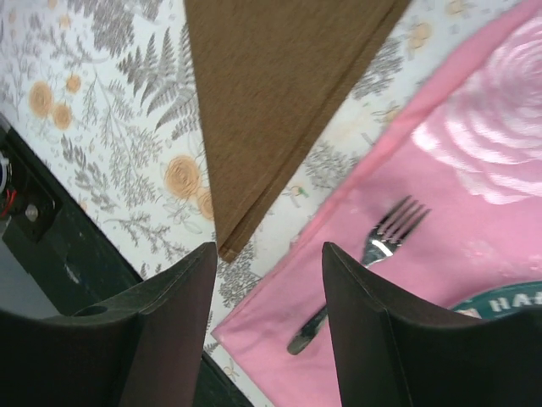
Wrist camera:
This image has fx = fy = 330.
foreground pick, the spot at pixel (214,18) vs the spot at pixel (80,203): the spot at pixel (214,18)
far object the spot at pixel (462,164) vs the spot at pixel (238,32): the spot at pixel (238,32)
Distance (the spot at pixel (214,18), the spot at pixel (222,71)): 0.048 m
depth to the spot at pixel (222,71): 0.288 m
greater camera distance (the spot at pixel (36,44), the spot at pixel (490,174)): the spot at pixel (36,44)
